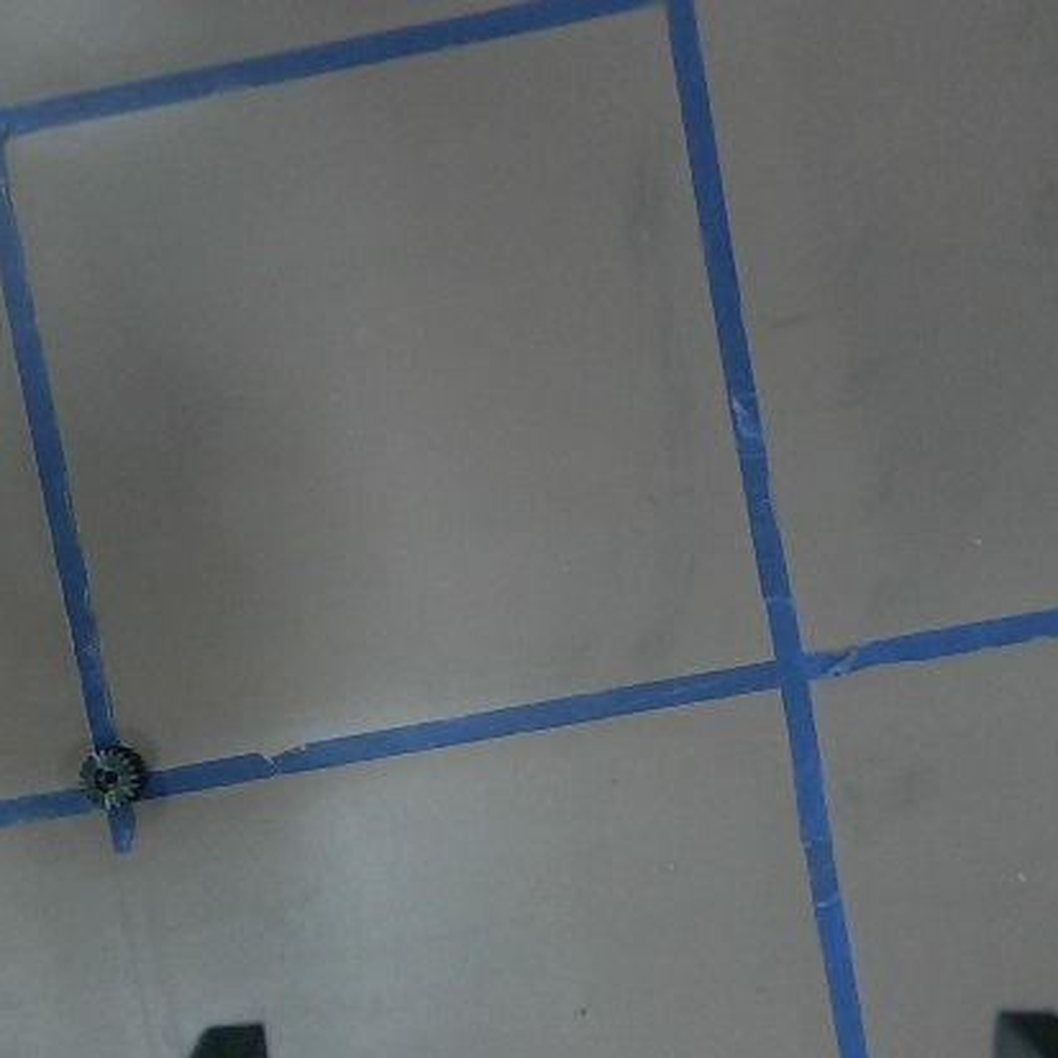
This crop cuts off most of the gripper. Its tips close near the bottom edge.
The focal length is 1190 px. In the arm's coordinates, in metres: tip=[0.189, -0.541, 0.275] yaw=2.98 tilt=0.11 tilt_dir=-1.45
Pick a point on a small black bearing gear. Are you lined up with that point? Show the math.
Small black bearing gear: pixel (111, 774)
Spot straight below the gripper: (595, 769)
Offset right in the image ≈ -0.173 m
Offset up in the image ≈ 0.002 m
Image right, in the arm's axes = (cos(yaw), sin(yaw)) = (cos(2.98), sin(2.98)) = (-0.987, 0.161)
Image up, in the arm's axes = (-sin(yaw), cos(yaw)) = (-0.161, -0.987)
Move = offset right × image right + offset up × image up = -0.173 × (-0.987, 0.161) + 0.002 × (-0.161, -0.987) = (0.170, -0.030) m
Target = tip + move = (0.189, -0.541) + (0.170, -0.030) = (0.359, -0.571) m
Length of the move = √(0.170² + (-0.030)²) = 0.173 m
Lined up (within 0.02 m)? 0.173 ≥ 0.02, so no
